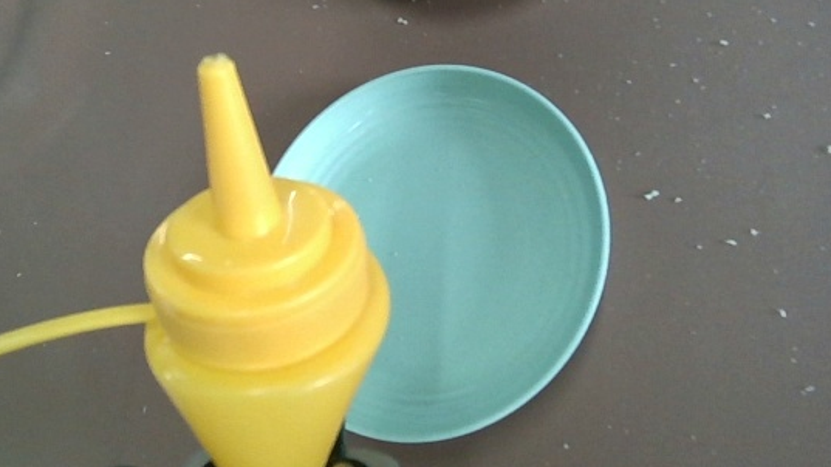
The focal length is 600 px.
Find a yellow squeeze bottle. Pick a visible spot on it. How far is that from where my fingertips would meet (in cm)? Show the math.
Where the fingertips would meet: pixel (304, 427), depth ≈ 16.4 cm
Yellow squeeze bottle: pixel (260, 331), depth ≈ 9.0 cm
Forward = object depth − fingertip depth = 9.0 − 16.4 = -7.4 cm
Right of the fingertips ≈ -0.2 cm
Down from the fingertips ≈ -4.1 cm
Distance = √(forward² + right² + down²) = √((-7.4)² + (-0.2)² + (-4.1)²) = 8.5 cm
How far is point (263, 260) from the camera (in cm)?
9.0
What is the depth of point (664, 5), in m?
0.307
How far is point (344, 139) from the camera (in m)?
0.361
